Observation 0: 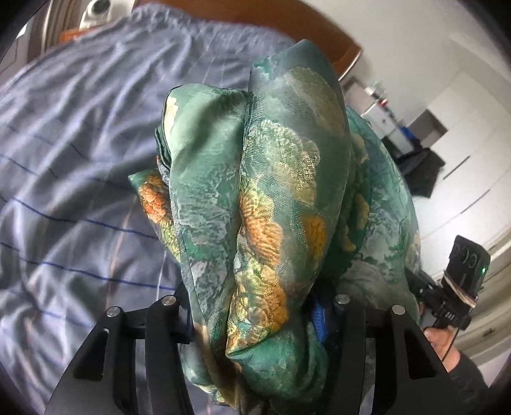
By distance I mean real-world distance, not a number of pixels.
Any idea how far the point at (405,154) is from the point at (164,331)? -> Roughly 243.2cm in a straight line.
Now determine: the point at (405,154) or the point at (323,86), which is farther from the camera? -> The farther one is the point at (405,154).
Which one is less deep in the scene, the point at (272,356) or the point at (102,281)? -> Pretty sure it's the point at (272,356).
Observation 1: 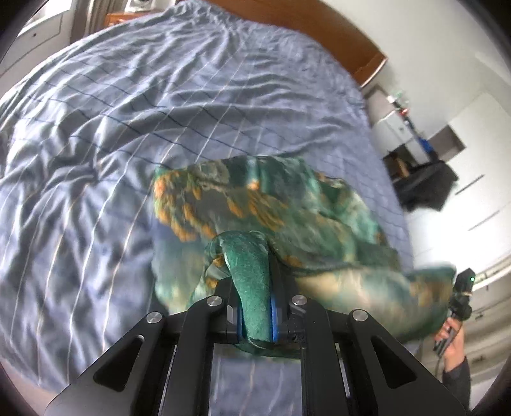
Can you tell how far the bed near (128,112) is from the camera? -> About 26.2cm.
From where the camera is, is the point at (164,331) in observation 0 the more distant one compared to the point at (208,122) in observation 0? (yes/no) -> no
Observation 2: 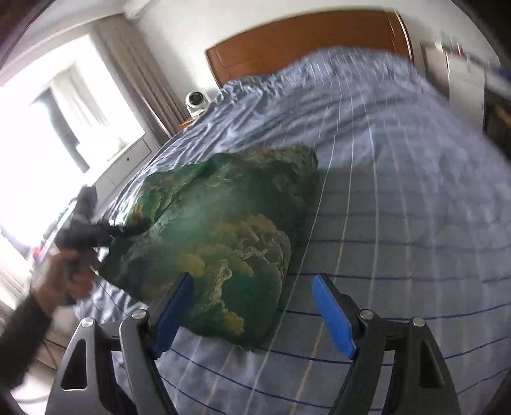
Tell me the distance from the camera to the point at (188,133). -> Its depth is about 100.9cm.
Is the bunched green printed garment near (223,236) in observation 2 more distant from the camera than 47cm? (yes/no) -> no
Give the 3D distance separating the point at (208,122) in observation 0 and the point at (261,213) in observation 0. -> It comes to 5.8cm.
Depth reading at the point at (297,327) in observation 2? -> Roughly 17.9cm.
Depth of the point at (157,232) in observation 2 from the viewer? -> It's roughly 24.8cm from the lens.
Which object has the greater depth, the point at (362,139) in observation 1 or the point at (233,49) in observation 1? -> Probably the point at (362,139) in observation 1.
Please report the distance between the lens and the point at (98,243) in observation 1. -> It's about 18.6cm away.
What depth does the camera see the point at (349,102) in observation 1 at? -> Around 109.0cm.
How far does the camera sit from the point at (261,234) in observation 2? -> Somewhere near 23.1cm.
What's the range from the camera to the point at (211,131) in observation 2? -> Approximately 85.5cm.
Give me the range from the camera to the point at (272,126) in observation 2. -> 63.6cm, roughly.
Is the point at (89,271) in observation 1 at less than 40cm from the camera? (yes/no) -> yes
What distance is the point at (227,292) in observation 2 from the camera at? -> Estimated at 19.3cm.
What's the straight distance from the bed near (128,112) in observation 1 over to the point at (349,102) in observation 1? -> Best guess: 133.7cm.
